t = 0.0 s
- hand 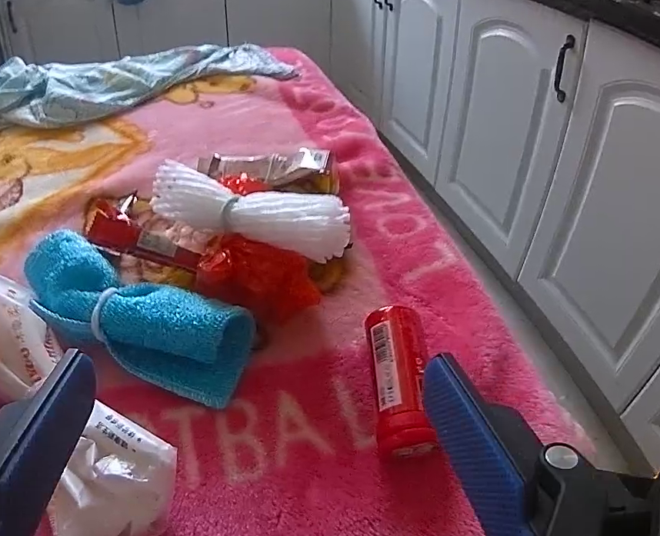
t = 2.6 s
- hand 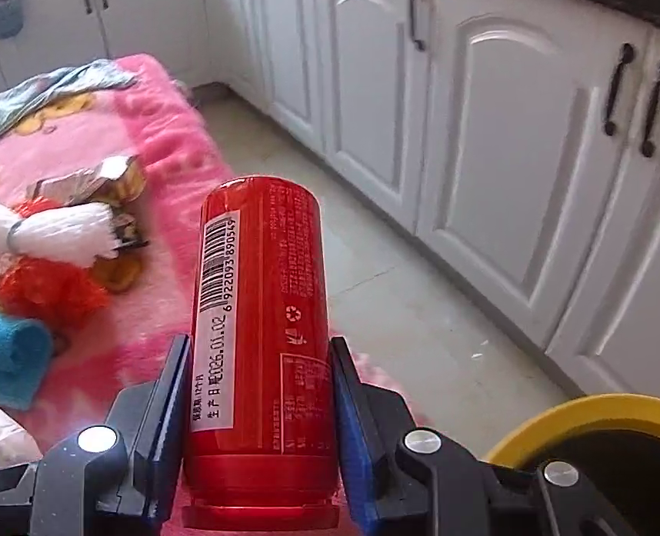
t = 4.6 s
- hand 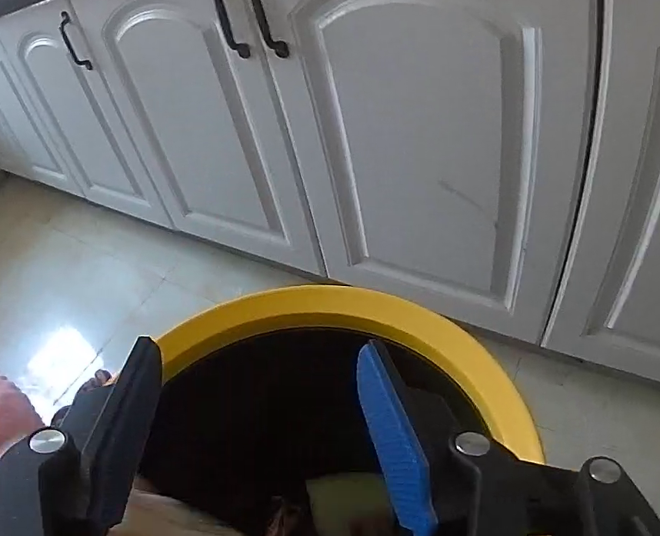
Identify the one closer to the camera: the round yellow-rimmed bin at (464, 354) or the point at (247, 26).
the round yellow-rimmed bin at (464, 354)
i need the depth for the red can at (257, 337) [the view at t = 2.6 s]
roughly 10.1 cm
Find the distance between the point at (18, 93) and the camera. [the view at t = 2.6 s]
roughly 59.0 cm
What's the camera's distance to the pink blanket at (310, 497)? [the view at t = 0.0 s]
roughly 21.2 cm
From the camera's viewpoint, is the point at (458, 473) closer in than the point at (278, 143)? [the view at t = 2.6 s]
yep
